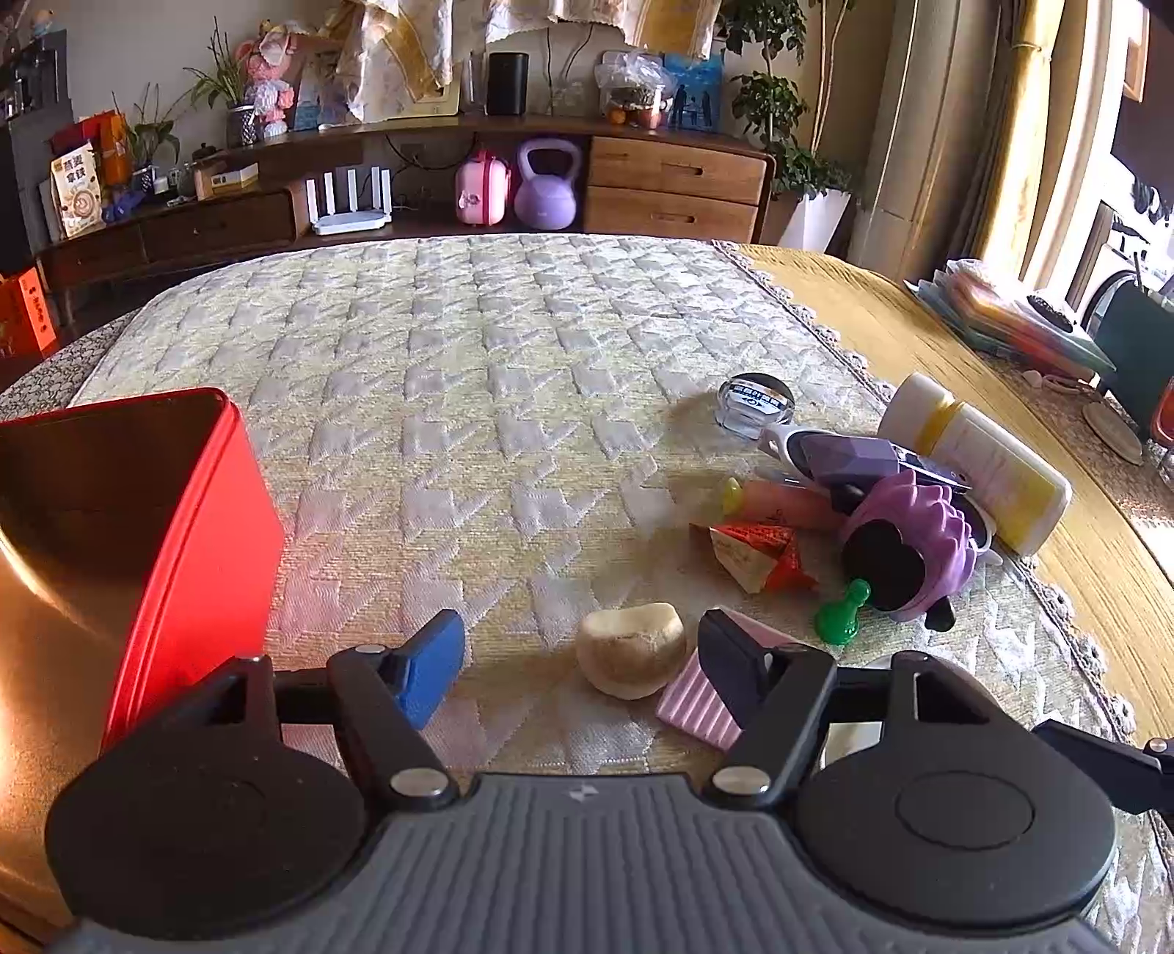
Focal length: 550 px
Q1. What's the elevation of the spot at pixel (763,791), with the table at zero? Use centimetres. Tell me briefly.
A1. Its height is 8.7 cm.

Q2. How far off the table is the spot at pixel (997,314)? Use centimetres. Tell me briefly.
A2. Its height is 3.4 cm.

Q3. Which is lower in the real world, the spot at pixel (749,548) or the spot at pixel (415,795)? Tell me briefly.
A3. It's the spot at pixel (749,548).

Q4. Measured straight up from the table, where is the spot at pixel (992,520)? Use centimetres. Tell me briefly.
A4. Its height is 1.7 cm.

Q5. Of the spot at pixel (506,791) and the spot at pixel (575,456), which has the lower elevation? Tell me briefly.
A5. It's the spot at pixel (575,456).

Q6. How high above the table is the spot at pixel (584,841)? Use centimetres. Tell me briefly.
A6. It's 9.0 cm up.

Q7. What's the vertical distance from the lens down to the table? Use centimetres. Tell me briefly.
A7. It's 15.2 cm up.

